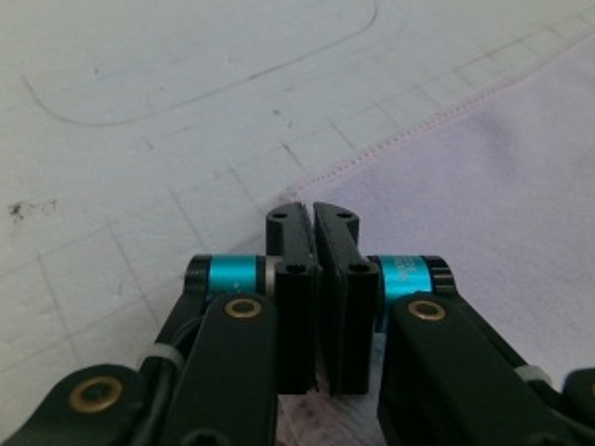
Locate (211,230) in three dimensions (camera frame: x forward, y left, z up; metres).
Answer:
(0.121, 0.025, -0.002)

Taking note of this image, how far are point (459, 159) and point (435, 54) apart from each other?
5.3 cm

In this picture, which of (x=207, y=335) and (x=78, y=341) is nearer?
(x=207, y=335)

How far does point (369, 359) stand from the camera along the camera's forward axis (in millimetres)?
83

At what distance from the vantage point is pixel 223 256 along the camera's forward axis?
8.4 centimetres

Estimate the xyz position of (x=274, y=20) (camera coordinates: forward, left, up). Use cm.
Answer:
(17.2, 0.9, 8.2)

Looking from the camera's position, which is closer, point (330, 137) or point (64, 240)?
point (64, 240)

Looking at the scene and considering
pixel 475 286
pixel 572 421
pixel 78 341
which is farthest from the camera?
pixel 475 286

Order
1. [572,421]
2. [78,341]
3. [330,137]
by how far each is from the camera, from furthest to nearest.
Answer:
1. [330,137]
2. [78,341]
3. [572,421]

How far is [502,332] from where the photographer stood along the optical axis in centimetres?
11.8

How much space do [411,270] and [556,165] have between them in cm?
9.8

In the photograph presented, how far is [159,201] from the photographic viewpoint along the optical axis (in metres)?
0.123

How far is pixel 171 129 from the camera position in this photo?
137 mm

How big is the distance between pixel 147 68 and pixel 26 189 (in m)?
0.060

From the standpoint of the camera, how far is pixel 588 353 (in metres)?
0.118

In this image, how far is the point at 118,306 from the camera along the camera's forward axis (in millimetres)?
106

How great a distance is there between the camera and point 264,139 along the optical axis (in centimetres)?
14.0

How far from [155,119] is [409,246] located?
89 millimetres

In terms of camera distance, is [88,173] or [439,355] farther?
[88,173]

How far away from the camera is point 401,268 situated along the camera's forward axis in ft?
0.276

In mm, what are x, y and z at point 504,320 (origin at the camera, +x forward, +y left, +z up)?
(120, -56, -26)

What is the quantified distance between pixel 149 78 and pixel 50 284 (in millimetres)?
79

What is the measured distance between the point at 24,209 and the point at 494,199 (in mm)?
141
